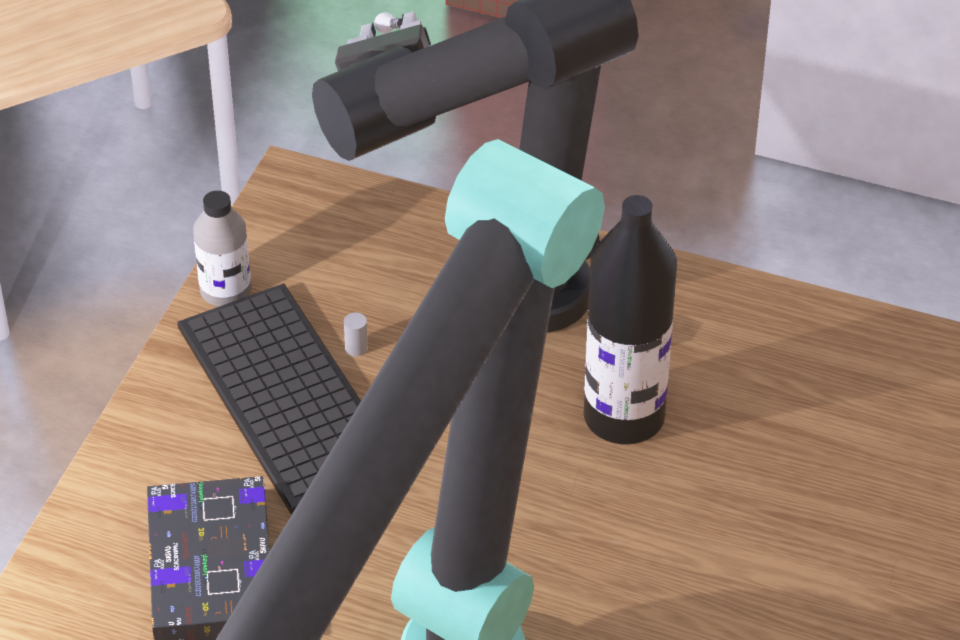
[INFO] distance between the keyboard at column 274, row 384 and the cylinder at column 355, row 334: 0.10 m
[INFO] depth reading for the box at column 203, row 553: 2.61 m
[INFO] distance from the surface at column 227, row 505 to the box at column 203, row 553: 0.07 m
